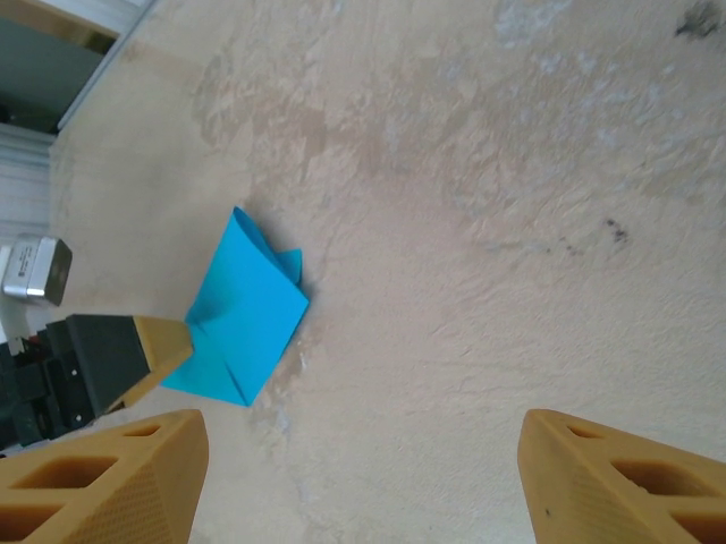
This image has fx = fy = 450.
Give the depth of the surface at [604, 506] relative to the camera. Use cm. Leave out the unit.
6
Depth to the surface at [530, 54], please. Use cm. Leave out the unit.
19
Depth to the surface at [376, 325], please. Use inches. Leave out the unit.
9
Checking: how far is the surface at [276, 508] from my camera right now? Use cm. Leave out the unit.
28
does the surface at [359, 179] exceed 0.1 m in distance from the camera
yes
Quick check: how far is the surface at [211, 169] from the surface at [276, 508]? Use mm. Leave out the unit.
252
